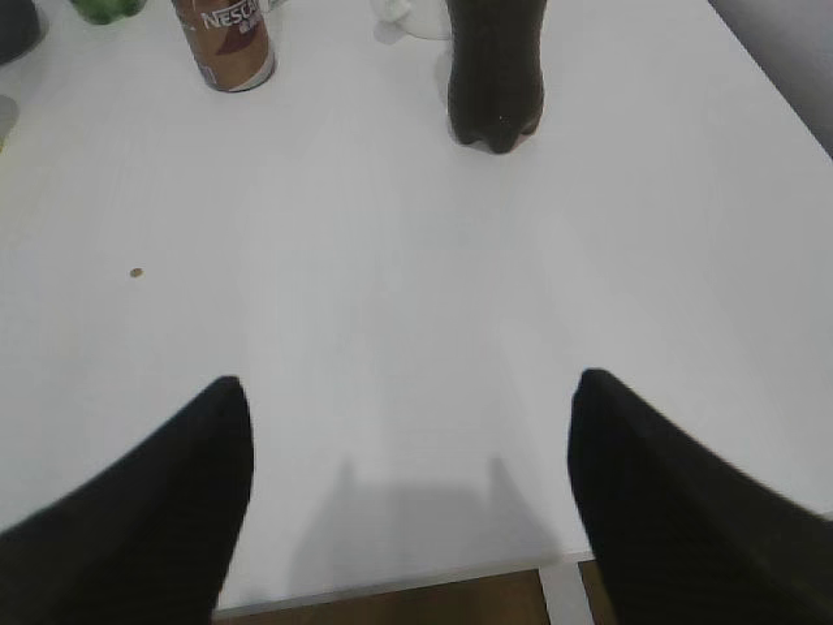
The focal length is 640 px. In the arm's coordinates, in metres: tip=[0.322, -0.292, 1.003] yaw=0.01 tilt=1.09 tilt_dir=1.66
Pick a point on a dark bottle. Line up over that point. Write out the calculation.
Dark bottle: pixel (495, 73)
Where the gripper would land: (467, 601)
Error right in the image ≈ 0.034 m
Error up in the image ≈ 0.237 m
Image right, in the arm's axes = (cos(yaw), sin(yaw)) = (cos(0.01), sin(0.01)) = (1.000, 0.010)
Image up, in the arm's axes = (-sin(yaw), cos(yaw)) = (-0.010, 1.000)
Move = error right × image right + error up × image up = 0.034 × (1.000, 0.010) + 0.237 × (-0.010, 1.000) = (0.032, 0.237) m
Target = tip + move = (0.322, -0.292) + (0.032, 0.237) = (0.354, -0.055) m
Length of the move = √(0.032² + 0.237²) = 0.239 m
Lined up already (within 0.02 m)? 0.239 ≥ 0.02, so no
